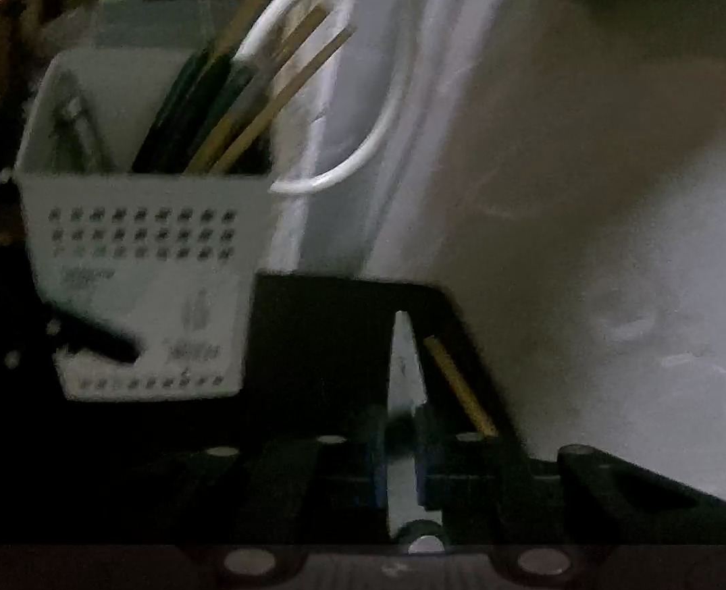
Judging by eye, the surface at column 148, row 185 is 7.5 inches from the camera.
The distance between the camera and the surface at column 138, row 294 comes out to 8.7 inches.
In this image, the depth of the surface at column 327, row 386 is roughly 12.3 inches.
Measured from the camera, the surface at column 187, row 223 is 8.1 inches away.
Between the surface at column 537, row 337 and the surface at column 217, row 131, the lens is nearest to the surface at column 217, row 131.
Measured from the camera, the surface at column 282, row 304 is 14.3 inches away.
